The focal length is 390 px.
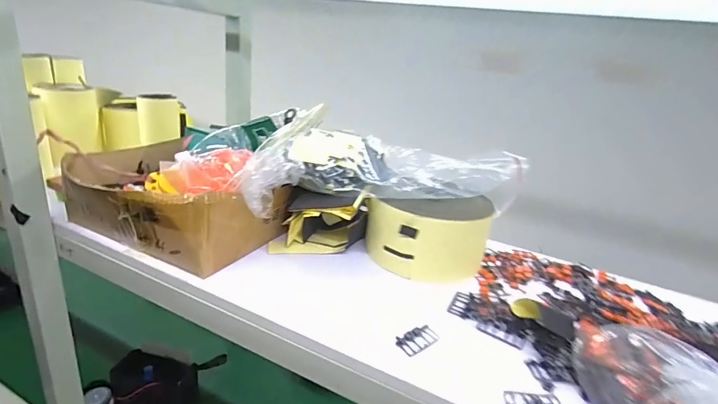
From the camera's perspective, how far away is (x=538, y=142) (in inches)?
69.14

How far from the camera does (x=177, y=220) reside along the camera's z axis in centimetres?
47.3

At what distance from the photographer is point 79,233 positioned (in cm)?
57.4

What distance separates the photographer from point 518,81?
1482 mm

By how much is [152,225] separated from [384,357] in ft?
1.250

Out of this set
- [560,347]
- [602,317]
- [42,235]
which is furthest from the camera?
[42,235]

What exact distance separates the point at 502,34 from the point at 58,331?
1.515 meters

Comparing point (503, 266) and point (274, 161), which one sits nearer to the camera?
point (274, 161)

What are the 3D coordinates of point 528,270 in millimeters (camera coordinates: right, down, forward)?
(262, 106, 605)

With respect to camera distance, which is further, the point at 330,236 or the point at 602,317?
the point at 330,236

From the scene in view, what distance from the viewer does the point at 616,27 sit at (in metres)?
1.069

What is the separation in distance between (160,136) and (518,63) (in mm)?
1304

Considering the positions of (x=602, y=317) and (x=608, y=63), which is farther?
(x=608, y=63)

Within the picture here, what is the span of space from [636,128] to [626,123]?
0.109 feet

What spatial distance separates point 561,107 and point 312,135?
125.8 cm

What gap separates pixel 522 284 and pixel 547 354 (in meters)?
0.154

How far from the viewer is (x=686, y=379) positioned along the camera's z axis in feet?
1.199

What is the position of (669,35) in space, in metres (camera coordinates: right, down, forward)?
(0.732, -0.392, 0.920)

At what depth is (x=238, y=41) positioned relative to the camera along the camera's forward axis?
84.3 cm

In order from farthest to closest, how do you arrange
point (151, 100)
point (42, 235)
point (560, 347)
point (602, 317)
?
point (151, 100) → point (42, 235) → point (602, 317) → point (560, 347)

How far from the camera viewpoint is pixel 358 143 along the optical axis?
619mm

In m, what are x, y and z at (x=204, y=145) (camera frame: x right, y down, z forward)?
(-0.262, -0.096, 0.661)

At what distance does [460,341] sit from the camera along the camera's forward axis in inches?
22.58
